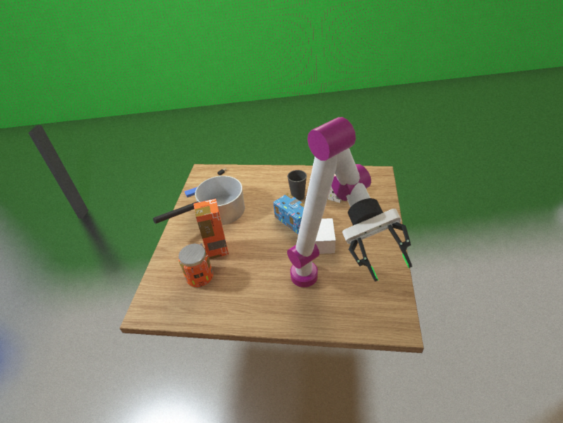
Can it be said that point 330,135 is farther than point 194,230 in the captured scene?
No

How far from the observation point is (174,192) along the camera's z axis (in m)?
2.752

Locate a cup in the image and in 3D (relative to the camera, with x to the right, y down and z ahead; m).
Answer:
(297, 186), at (0.058, -0.091, 1.399)

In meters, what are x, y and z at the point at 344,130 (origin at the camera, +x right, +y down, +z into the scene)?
(0.120, -0.155, 0.736)

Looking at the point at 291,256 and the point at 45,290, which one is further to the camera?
the point at 45,290

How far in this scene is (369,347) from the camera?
3.383ft

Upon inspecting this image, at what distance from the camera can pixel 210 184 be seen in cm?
145.2

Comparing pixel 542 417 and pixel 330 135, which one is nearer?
pixel 330 135

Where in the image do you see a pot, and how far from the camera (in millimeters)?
[217,191], 1487 millimeters

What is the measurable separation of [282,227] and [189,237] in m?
0.329

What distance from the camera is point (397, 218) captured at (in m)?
0.827

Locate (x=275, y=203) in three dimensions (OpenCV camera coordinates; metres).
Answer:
(-0.021, -0.028, 1.344)

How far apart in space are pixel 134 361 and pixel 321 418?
0.911 metres

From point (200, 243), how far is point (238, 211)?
0.186 m

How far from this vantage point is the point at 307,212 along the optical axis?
0.931 metres

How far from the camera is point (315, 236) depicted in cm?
101.4

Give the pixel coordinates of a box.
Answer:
(211, 228)

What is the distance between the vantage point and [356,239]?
852 mm

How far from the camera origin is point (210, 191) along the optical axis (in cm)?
146.9

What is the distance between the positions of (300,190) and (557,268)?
5.242 feet
